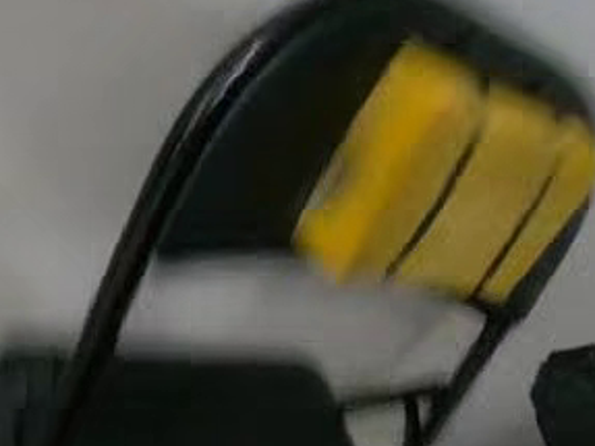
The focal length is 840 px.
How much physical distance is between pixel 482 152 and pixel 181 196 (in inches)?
6.91

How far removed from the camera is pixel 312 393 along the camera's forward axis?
2.697ft

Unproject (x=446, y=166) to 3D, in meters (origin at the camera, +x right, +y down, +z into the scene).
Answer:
(0.081, -0.030, 0.485)

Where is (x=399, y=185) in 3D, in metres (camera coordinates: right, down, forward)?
(0.053, -0.019, 0.470)

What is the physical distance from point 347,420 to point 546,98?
0.40 meters

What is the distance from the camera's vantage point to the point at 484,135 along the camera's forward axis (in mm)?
490

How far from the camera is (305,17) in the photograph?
0.43 m

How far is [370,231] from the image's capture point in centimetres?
48.1

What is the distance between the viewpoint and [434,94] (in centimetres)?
45.4

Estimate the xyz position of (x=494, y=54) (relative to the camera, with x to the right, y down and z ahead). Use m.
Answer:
(0.116, -0.099, 0.535)

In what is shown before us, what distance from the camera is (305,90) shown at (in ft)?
1.47

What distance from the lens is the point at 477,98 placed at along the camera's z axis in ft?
1.60

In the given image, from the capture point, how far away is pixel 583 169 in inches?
22.71

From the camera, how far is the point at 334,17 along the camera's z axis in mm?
440
